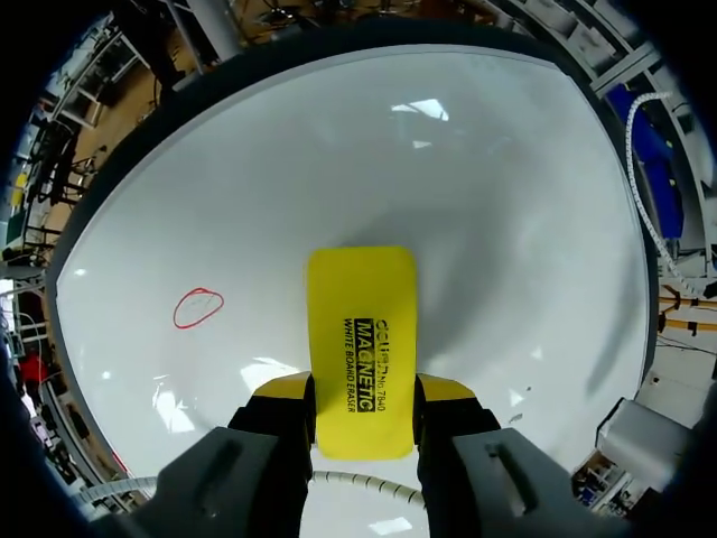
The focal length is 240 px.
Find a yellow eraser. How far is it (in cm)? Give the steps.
Location: (362, 302)
Endpoints: (310, 353), (416, 353)
Apparent size = 416 - 310 = 106 px
Real size ~ 4.4 cm
Distance from the camera = focal length * real size / apparent size = 240 * 4.4 / 106 = 10.0 cm
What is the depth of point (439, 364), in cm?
13.5
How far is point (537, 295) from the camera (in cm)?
13.8
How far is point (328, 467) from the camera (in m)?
0.131
